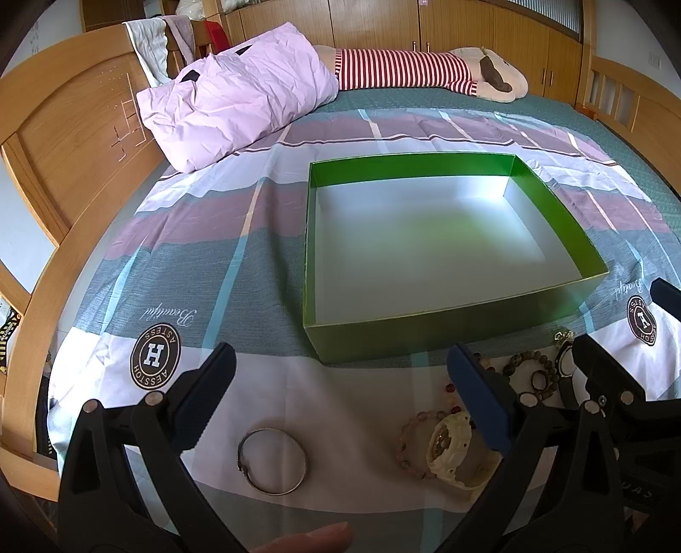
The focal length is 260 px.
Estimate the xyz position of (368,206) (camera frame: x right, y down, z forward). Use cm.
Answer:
(3.6, -8.3, 32.9)

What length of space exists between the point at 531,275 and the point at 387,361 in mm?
191

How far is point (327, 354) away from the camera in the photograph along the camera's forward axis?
19.2 cm

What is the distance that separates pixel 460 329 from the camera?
0.586 ft

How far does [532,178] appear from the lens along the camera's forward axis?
0.803ft

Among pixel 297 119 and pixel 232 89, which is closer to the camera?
pixel 232 89

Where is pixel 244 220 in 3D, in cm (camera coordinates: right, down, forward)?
(-13.4, -7.0, 34.3)

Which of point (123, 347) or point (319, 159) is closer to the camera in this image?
point (123, 347)

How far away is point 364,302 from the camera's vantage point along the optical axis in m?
0.245

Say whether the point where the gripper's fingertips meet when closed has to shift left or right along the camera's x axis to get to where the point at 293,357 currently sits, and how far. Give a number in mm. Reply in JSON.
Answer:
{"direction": "left", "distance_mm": 41}

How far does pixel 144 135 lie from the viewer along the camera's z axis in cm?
43.6

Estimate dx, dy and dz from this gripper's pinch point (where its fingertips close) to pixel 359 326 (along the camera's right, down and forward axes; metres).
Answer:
(0.012, 0.000, 0.029)

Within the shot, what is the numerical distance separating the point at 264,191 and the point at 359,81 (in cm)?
69.8

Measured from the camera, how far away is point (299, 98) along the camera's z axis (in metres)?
0.554

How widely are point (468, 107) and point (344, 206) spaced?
24.85 inches

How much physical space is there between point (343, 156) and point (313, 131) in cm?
15.8

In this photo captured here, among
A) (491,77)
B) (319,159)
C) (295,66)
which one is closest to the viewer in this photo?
(319,159)

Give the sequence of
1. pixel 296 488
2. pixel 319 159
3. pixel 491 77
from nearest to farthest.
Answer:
pixel 296 488 < pixel 319 159 < pixel 491 77

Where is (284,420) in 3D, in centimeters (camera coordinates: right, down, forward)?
(-4.5, 12.0, 18.2)

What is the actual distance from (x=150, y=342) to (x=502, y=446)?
0.324 meters

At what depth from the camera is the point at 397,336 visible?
174mm

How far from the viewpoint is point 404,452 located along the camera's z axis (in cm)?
15.7

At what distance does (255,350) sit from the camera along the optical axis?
0.736ft

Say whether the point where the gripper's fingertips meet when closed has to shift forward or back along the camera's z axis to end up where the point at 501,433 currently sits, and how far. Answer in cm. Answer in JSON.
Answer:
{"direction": "back", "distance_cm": 7.2}

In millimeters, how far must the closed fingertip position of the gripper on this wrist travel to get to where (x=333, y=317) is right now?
108

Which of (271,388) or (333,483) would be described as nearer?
(333,483)

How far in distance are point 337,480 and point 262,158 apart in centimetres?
51.6
